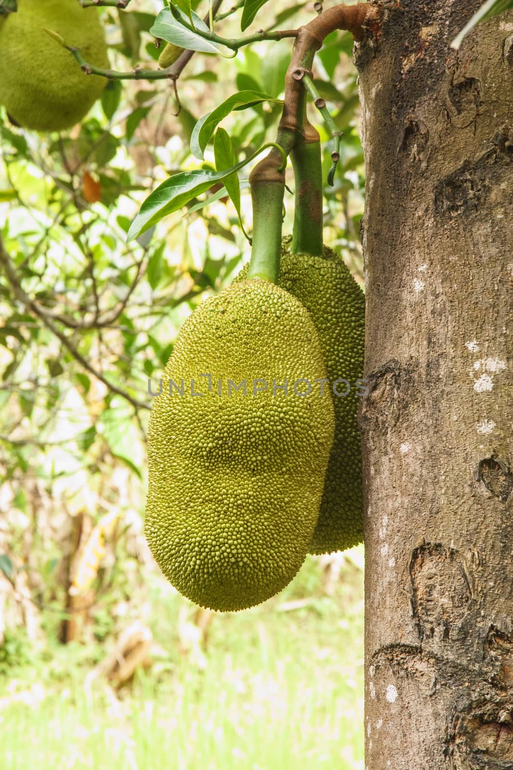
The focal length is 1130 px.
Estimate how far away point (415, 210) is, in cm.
111.0
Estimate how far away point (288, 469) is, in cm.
115.7
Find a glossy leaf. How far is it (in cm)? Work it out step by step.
Position in the image: (176, 195)
Opposite edges: (127, 237), (251, 156)
Span in pixels = √((251 − 127)² + (237 − 156)²) = 148 px
True span ≈ 15.2 cm
Depth = focal length × true span / span in pixels = 1130 × 15.2 / 148 = 116.1 cm
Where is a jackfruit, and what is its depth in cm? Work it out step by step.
Position in the image: (239, 449)
Opposite edges: (218, 608), (257, 278)
Span in pixels = √((257 − 218)² + (608 − 278)²) = 332 px
True span ≈ 34.2 cm
Depth = focal length × true span / span in pixels = 1130 × 34.2 / 332 = 116.4 cm
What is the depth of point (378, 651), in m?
1.058
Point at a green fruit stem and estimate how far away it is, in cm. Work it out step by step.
Position in the image: (307, 197)
Opposite edges: (307, 252), (312, 126)
Span in pixels = √((312 − 307)² + (252 − 126)²) = 126 px
True span ≈ 14.6 cm
Depth = focal length × true span / span in pixels = 1130 × 14.6 / 126 = 130.9 cm
